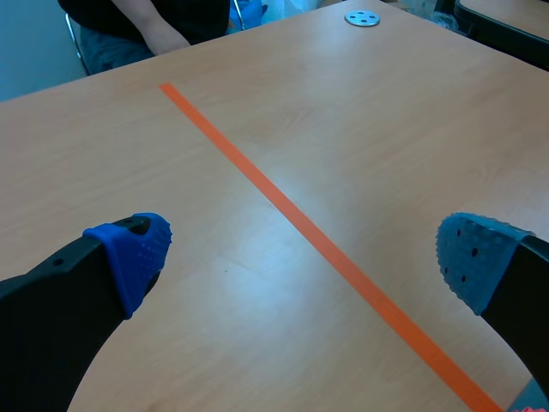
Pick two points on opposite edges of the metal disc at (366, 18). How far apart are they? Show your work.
Physical size ≈ 7.2 cm
Edges: (345, 18), (379, 18)
Apparent size = 379 - 345 = 34 px
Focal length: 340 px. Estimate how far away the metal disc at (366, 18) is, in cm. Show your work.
Distance = focal length × physical size / apparent size = 340 × 7.2 / 34 = 72.0 cm
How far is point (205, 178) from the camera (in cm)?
40.6
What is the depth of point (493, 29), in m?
0.761
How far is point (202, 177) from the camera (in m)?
0.407
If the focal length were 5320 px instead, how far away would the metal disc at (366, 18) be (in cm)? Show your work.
Distance = focal length × physical size / apparent size = 5320 × 7.2 / 34 = 1126.6 cm
